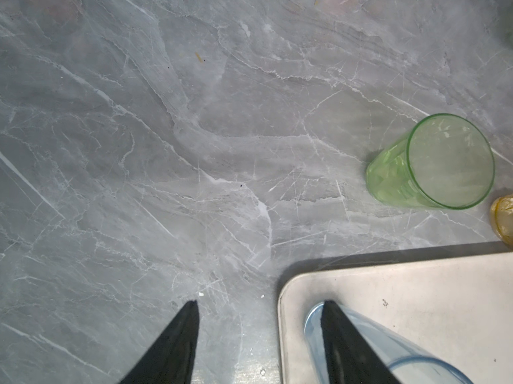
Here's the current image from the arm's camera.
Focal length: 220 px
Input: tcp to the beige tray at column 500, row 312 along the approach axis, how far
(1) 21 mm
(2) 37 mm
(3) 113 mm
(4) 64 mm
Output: 3
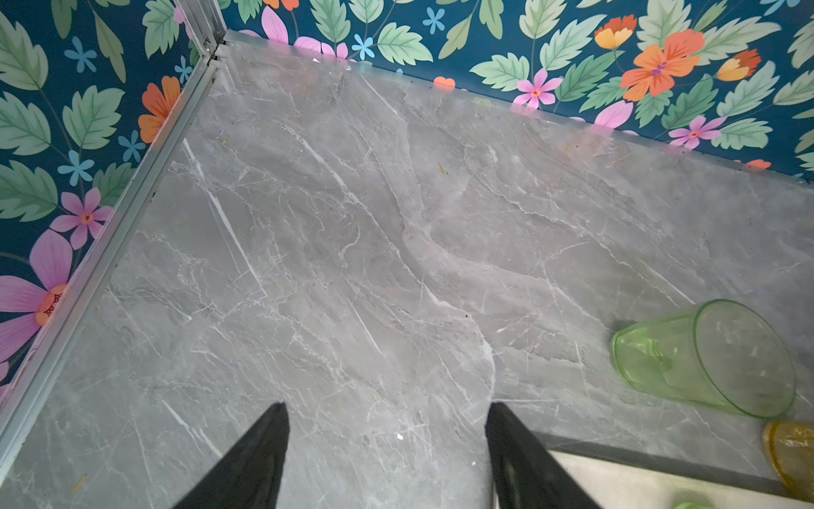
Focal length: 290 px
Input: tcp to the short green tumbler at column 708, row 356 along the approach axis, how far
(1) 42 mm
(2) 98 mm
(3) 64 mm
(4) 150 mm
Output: 2
